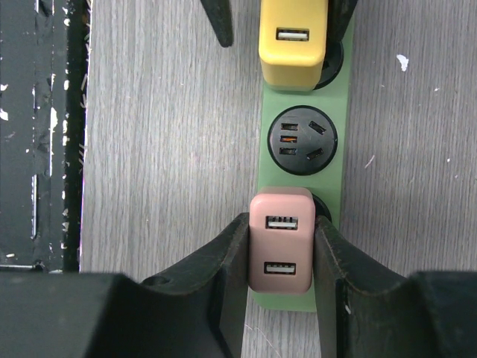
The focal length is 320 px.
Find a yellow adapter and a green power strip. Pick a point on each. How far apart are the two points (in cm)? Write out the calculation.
Yellow adapter: pixel (294, 19), depth: about 12.4 cm
Green power strip: pixel (326, 98), depth: about 17.0 cm
Gap in the image plane: about 2.6 cm
Depth gap = 17.0 - 12.4 = 4.6 cm
Straight-line distance = sqrt(gap in the image plane^2 + depth gap^2) = sqrt(2.6^2 + 4.6^2) = 5.3 cm
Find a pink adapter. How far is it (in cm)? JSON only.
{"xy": [282, 204], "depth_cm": 12.5}
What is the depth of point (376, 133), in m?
0.201
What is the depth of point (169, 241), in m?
0.200
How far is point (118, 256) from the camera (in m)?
0.200
